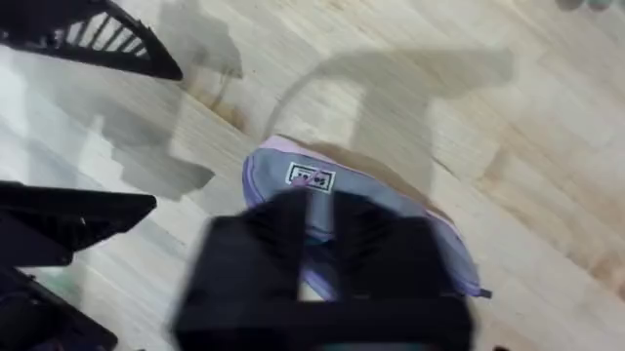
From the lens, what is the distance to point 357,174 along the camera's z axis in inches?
12.04

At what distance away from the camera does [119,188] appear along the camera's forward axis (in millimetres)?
376

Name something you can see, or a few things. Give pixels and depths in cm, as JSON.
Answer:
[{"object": "bag", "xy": [391, 199], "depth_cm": 29.7}]

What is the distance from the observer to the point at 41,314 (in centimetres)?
39.4

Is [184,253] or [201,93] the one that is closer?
[201,93]

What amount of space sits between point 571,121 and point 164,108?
0.381m

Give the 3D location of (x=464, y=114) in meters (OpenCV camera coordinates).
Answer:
(0.135, -0.051, 0.328)

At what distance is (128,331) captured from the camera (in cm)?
41.4

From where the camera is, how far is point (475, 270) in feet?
0.953

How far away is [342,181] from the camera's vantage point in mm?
298

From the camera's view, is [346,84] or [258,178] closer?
[258,178]

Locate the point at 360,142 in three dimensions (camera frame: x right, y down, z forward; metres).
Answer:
(0.042, -0.026, 0.342)

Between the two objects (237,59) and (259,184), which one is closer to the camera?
(259,184)

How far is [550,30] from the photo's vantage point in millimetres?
307

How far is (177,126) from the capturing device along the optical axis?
1.164 ft

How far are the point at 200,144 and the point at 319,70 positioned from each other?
5.46 inches

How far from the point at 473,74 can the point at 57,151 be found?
1.376 feet

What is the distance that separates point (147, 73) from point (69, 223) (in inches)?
4.40
